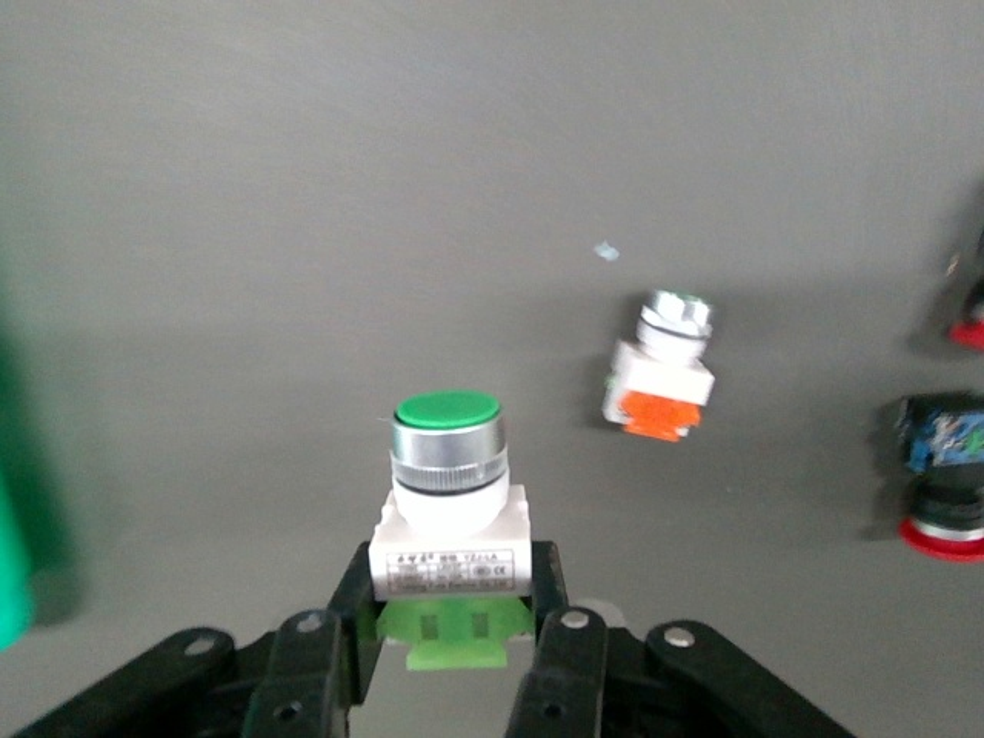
Is the width of the orange block above 0.3 inches?
A) No
B) Yes
B
Between the orange block and the green-capped button at <452, 408>, what's closest to the camera?
A) the orange block
B) the green-capped button
B
If you stretched a string from the orange block at <654, 415> straight to the green-capped button at <452, 408>, how long would it be?
A) 6 inches
B) 10 inches
A
